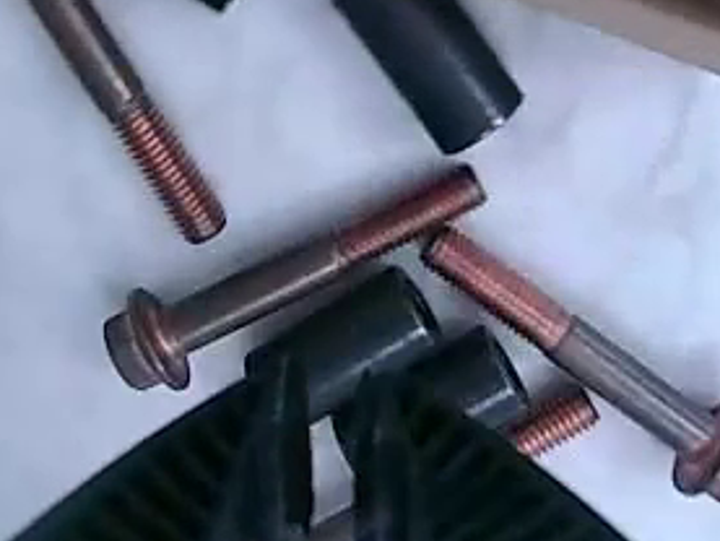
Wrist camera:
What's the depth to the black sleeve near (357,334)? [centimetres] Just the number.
20.9
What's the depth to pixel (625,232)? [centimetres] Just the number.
21.7
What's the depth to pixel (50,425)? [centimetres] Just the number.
23.2
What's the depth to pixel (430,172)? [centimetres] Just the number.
21.4
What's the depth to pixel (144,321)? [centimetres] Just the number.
21.3
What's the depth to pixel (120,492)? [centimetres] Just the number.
10.9
